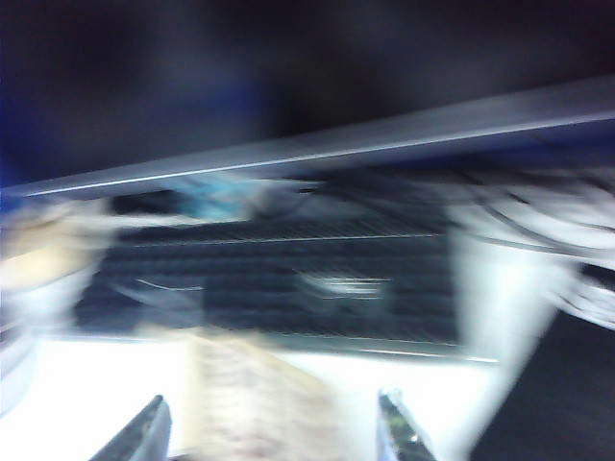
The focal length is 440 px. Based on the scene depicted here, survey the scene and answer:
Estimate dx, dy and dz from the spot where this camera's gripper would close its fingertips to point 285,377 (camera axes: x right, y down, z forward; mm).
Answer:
(-14, 87, 270)

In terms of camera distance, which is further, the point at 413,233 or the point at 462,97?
the point at 413,233

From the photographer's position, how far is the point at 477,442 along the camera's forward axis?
0.994 ft

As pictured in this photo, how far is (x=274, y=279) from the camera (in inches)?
15.80

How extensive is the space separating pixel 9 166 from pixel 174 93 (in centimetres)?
20.9

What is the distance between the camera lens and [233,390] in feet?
1.205

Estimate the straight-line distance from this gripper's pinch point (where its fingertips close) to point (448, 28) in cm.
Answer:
24.4

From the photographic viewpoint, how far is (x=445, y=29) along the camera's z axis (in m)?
0.261

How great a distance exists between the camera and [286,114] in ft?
1.061

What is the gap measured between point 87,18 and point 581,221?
0.430 m

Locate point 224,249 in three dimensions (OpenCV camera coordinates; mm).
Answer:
(-91, 21, 448)

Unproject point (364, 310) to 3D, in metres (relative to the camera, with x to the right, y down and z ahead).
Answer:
(0.042, 0.067, 0.356)

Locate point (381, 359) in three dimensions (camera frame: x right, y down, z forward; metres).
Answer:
(0.057, 0.109, 0.364)

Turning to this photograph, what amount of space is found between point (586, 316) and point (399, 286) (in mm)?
145

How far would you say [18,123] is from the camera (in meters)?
0.372

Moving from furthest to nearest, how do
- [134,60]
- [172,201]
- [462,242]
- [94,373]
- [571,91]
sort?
[172,201], [94,373], [462,242], [134,60], [571,91]

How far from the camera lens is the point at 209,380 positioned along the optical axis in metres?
0.379

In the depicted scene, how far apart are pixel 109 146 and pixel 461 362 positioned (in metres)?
0.340

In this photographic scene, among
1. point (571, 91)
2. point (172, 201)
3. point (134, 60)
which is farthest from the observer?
point (172, 201)

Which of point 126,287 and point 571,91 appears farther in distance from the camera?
point 126,287

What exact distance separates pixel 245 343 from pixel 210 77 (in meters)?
0.222

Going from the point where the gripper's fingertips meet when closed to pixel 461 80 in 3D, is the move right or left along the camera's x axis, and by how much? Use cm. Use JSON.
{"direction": "right", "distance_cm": 10.4}

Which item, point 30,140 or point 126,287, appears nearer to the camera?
point 30,140

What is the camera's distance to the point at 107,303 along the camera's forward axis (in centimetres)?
45.5

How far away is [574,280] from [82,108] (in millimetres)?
423

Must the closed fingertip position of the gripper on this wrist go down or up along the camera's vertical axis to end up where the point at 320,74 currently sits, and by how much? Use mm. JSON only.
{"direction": "up", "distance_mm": 142}

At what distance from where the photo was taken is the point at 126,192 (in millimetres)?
409
